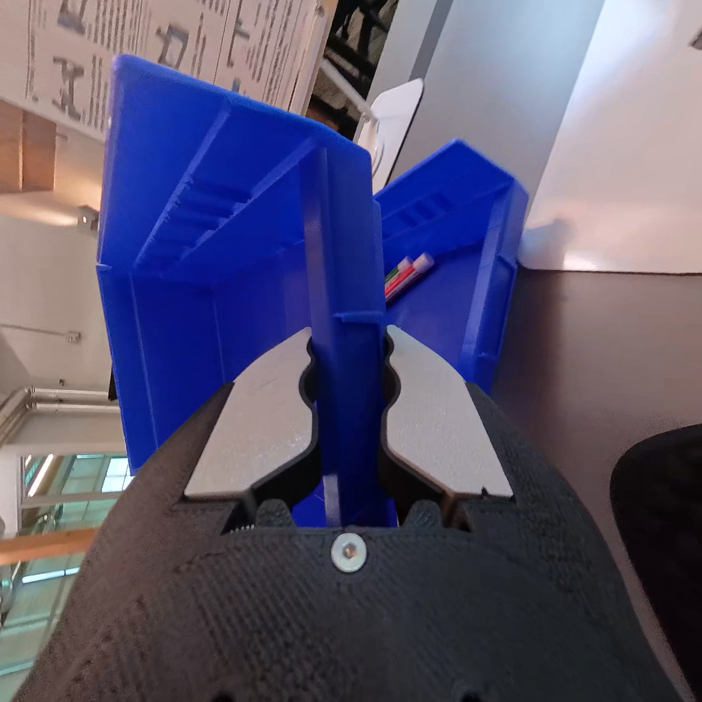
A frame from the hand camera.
Query: Next, the distance between the blue bin seen at 227,265 and the spot at 431,183. [metres]
Result: 0.188 metres.
Query: Next, the distance between the spot at 528,14 and the spot at 301,355. [metres]
Result: 0.430 metres.
Query: Next, the distance between the spot at 509,18 and the spot at 615,429. [metres]
Result: 0.420 metres.
Query: Next, the distance between the spot at 489,441 and the spot at 53,140. [metres]
Result: 5.413 metres.
Query: From where this photo was taken, how far away is the spot at 489,441? [metres]
Result: 0.075 metres.
Query: How much distance separates the camera from the blue bin seen at 227,265? [metres]
Result: 0.261 metres.
Query: What is the depth value of the spot at 53,140? [metres]
Result: 3.414 metres.
Query: Would you say the spot at 301,355 lies more than 0.062 metres from where the camera is? Return a boolean.
Result: True
